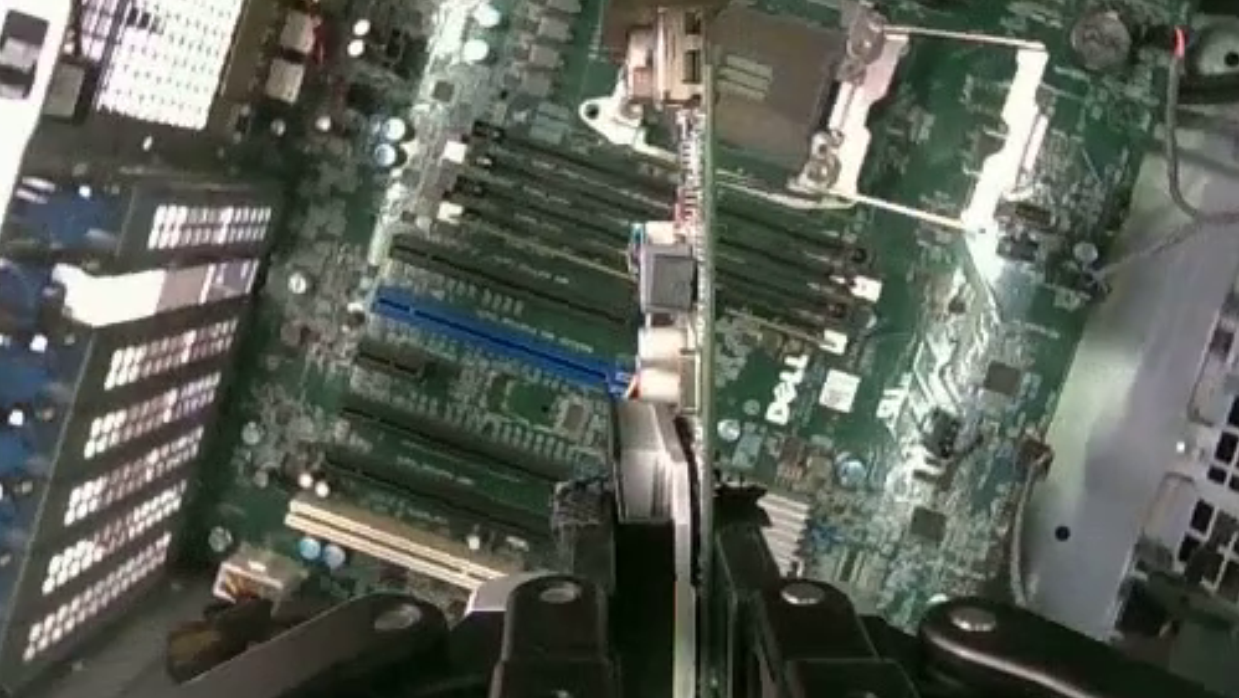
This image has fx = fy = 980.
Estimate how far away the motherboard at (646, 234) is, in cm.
34.9
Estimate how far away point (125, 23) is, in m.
0.252
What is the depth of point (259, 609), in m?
0.312
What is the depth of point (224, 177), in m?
0.307
